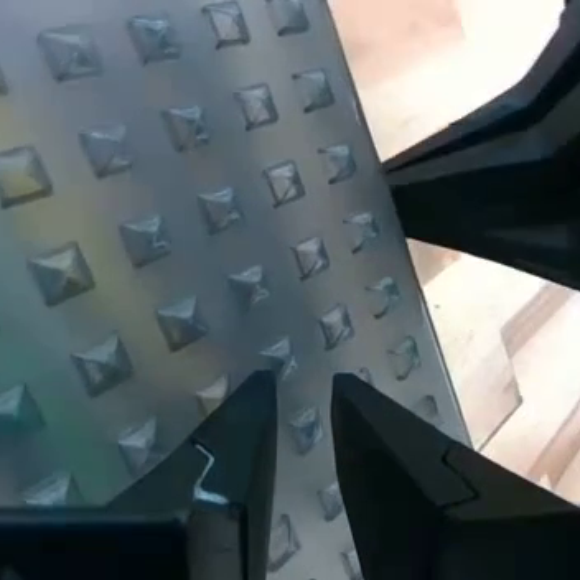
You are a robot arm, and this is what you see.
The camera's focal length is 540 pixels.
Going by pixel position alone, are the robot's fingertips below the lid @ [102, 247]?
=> yes
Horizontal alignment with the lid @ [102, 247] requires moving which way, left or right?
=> left
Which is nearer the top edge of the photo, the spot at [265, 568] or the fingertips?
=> the fingertips
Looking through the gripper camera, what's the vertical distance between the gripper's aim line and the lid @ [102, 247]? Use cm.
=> up: 2.7 cm
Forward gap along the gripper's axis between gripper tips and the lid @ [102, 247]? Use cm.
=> 1.5 cm
